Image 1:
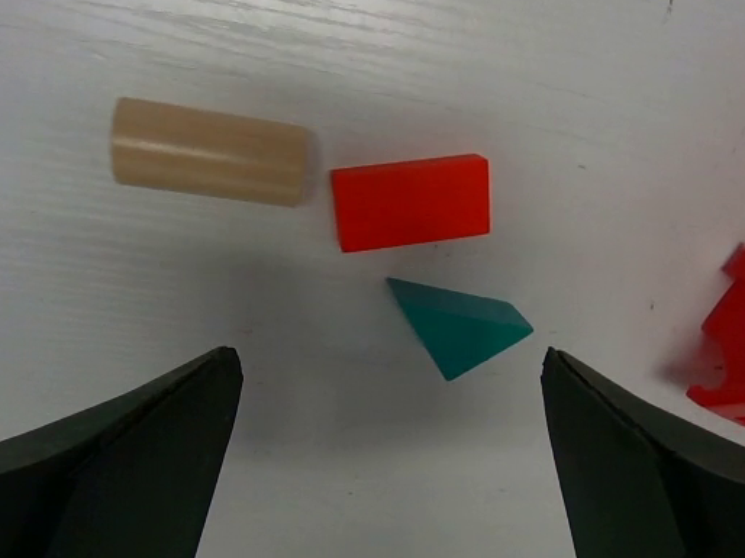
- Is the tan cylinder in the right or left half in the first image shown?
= left
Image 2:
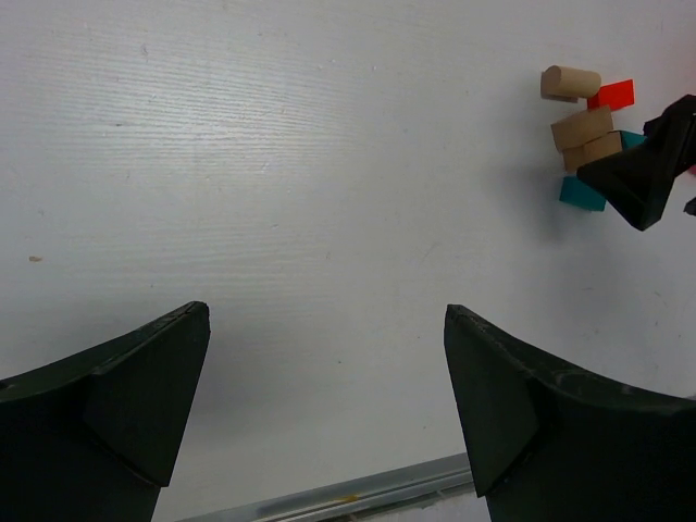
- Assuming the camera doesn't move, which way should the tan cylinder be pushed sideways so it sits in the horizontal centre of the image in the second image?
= left
